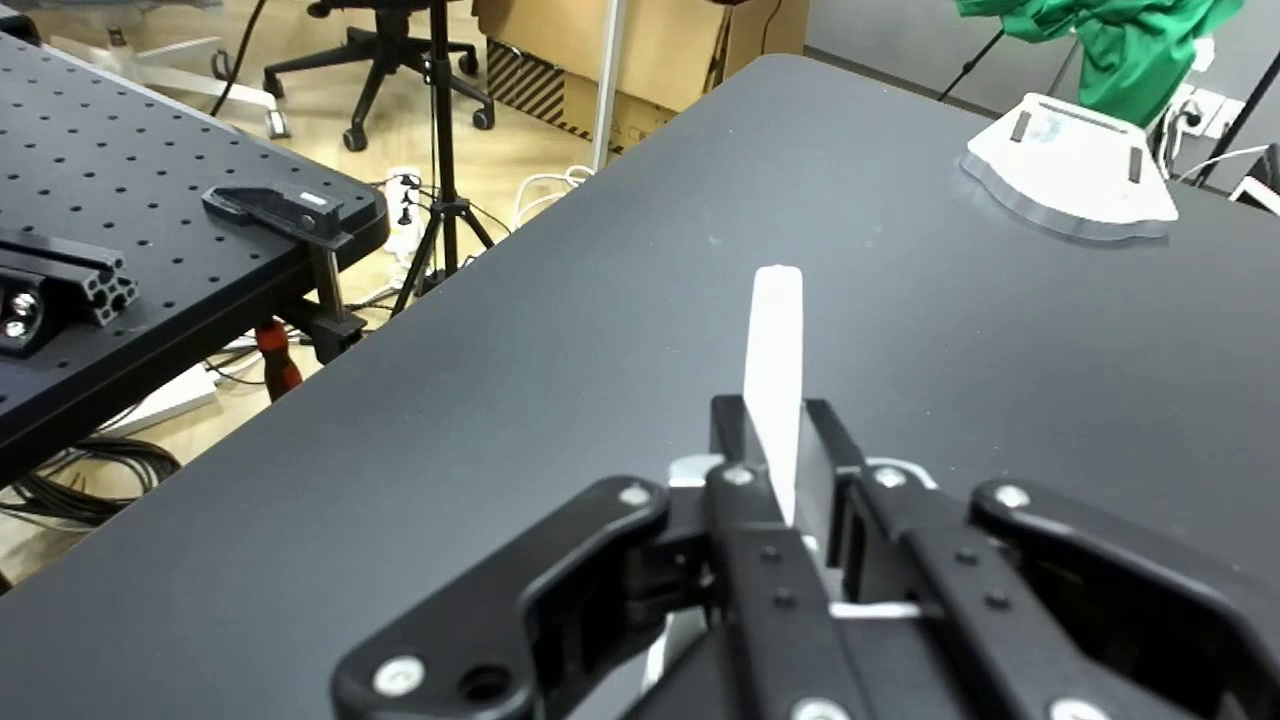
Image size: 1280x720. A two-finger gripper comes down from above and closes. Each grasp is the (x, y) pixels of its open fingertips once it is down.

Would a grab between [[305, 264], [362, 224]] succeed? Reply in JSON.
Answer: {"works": true}

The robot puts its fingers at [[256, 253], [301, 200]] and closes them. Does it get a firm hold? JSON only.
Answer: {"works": true}

